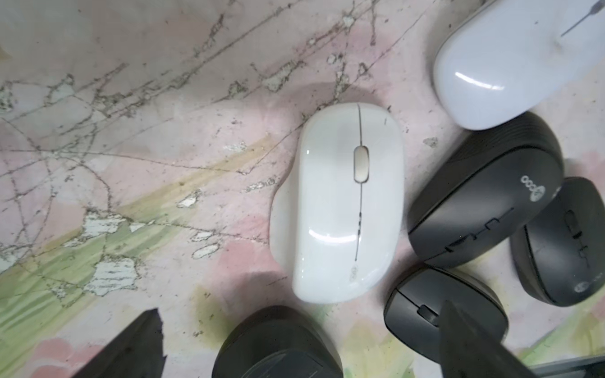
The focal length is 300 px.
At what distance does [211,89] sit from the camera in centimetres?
13.4

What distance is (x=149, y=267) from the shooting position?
0.552 ft

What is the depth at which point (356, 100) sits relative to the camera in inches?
5.94

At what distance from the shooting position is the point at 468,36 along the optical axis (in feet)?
0.43

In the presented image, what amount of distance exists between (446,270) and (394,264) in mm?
31

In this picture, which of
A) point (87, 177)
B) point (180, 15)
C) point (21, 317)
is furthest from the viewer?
point (21, 317)

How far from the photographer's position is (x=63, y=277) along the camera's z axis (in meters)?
0.16

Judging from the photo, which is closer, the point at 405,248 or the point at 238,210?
the point at 238,210

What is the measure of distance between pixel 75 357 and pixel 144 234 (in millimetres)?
88

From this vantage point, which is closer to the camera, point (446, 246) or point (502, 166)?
point (502, 166)

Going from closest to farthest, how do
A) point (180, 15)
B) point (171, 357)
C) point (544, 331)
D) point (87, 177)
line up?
point (180, 15) → point (87, 177) → point (171, 357) → point (544, 331)

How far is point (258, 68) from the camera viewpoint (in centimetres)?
13.4

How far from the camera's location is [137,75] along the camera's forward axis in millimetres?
125

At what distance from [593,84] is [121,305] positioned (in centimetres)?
29.9

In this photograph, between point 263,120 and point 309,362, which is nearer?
point 263,120

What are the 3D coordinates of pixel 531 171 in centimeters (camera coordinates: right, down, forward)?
(11.6, -0.9, 15.4)

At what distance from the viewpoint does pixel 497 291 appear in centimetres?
24.3

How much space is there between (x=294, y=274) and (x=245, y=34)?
0.363 feet

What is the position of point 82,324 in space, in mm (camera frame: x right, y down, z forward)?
(-121, 69, 175)

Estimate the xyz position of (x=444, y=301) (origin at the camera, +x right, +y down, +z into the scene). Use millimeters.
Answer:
(88, 65, 198)

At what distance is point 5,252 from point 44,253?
0.02 meters

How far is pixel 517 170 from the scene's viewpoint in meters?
0.15

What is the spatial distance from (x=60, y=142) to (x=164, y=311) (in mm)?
103
